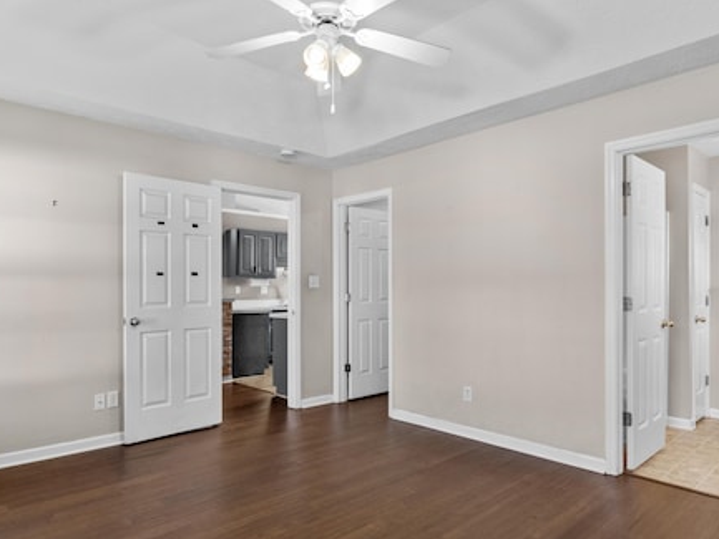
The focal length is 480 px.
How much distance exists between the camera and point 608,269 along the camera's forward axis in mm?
3286

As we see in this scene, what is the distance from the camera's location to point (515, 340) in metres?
3.78

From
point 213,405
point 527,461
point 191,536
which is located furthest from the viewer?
point 213,405

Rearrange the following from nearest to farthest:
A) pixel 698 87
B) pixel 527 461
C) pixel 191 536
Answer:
pixel 191 536
pixel 698 87
pixel 527 461

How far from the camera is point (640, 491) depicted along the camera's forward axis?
2962mm

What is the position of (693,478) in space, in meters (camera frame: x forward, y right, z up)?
(3.16, 2.18, -1.37)

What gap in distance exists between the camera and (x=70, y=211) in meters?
3.65

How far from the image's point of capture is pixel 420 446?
381 cm

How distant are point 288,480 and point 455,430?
1.66 metres

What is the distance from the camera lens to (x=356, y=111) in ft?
14.3

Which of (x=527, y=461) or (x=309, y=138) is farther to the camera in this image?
(x=309, y=138)

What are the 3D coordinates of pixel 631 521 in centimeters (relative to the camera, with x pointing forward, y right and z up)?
(259, 146, -136)

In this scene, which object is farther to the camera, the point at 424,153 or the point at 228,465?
the point at 424,153

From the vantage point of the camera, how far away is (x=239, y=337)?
21.5 ft

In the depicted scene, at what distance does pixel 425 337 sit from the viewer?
14.7 feet

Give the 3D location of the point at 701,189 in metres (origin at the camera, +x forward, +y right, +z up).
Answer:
(4.63, 3.21, 0.74)

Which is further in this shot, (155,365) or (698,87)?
(155,365)

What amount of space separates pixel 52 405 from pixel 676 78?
4765 mm

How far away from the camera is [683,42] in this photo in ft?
8.73

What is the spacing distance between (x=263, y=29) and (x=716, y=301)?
476 centimetres

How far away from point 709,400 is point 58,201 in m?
5.99

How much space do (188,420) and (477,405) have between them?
8.12ft

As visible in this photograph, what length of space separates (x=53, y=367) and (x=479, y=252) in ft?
11.2
